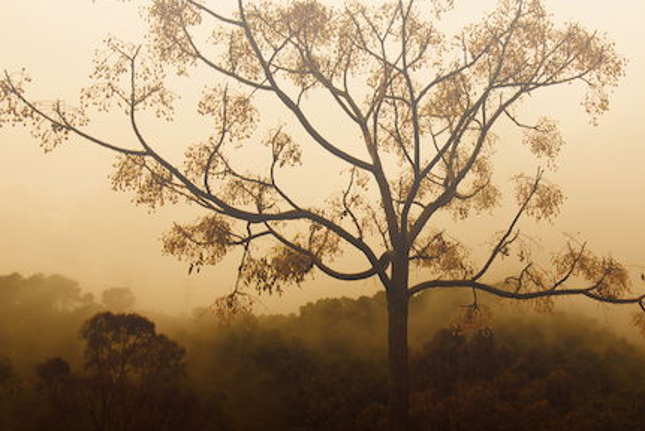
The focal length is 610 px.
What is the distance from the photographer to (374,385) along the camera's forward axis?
38.2 metres

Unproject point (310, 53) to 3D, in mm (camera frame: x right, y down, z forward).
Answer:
(-229, -3412, 12718)

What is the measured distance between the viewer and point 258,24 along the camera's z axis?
1301 centimetres

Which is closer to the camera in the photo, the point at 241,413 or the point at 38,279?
the point at 241,413

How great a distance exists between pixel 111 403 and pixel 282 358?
25263 mm

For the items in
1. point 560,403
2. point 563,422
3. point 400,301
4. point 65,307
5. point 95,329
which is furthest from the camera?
point 65,307

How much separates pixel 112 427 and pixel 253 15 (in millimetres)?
11894

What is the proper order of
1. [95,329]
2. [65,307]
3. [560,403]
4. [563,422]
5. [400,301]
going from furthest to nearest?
[65,307]
[560,403]
[563,422]
[95,329]
[400,301]

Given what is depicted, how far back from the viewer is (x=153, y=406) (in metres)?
19.7

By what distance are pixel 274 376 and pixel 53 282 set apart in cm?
1761

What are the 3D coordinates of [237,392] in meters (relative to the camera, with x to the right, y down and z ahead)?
(-5.16, 11.03, 39.42)

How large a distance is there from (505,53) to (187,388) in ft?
62.8

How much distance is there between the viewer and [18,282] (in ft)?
145

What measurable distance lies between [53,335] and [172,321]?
25.5 ft

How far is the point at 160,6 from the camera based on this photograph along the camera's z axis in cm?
1287

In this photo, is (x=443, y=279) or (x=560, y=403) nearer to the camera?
(x=443, y=279)

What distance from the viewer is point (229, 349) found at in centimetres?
4263

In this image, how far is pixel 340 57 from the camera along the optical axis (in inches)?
511

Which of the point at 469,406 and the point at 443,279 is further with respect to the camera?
the point at 469,406

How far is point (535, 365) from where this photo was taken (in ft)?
126

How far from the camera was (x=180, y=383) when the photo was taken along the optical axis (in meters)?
25.2

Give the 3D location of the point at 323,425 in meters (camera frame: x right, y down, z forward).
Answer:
(0.20, 11.49, 34.08)

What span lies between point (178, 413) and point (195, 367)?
12.4 m
